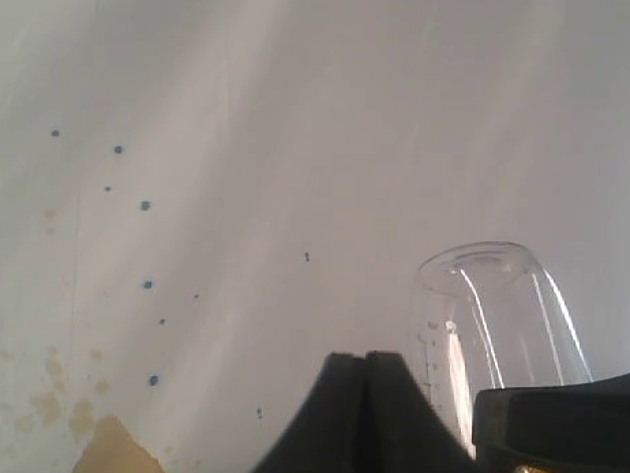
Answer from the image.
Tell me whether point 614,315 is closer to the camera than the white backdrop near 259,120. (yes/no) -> no
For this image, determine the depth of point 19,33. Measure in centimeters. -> The depth is 66.6 centimeters.
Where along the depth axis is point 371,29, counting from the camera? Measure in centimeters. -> Somewhere near 74.5 centimeters.
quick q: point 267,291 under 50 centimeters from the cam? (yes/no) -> no
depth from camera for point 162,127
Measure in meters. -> I'd estimate 0.715 meters.
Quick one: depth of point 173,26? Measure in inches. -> Point 173,26 sits about 27.5 inches away.
